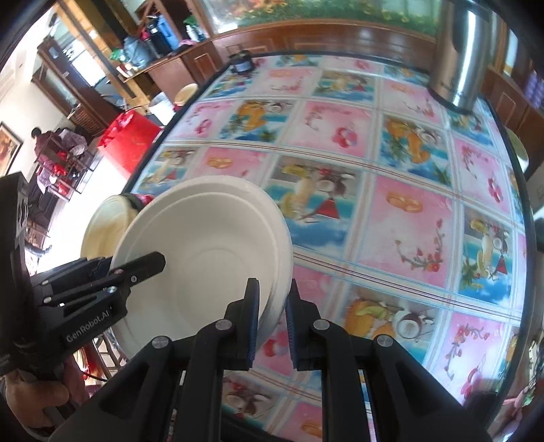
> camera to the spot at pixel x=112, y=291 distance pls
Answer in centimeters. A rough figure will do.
10
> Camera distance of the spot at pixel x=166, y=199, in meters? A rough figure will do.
0.16
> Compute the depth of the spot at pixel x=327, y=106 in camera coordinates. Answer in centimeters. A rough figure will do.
33
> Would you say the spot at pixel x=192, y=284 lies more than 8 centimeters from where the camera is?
yes
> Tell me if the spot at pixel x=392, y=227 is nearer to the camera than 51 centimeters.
yes
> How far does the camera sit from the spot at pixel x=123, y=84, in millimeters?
1326
